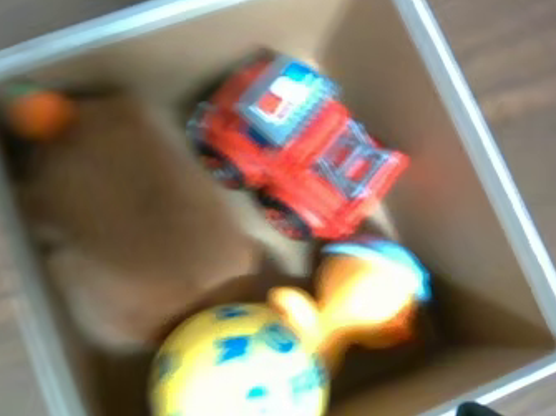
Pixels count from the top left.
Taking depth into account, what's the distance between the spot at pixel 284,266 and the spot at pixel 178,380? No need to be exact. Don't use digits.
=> Twelve centimetres
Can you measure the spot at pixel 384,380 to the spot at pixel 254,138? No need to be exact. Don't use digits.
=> Fourteen centimetres
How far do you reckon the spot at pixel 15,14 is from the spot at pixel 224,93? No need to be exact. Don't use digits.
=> Fourteen centimetres
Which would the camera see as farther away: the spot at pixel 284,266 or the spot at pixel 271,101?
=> The spot at pixel 284,266
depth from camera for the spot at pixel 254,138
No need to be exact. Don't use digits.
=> Twenty-five centimetres
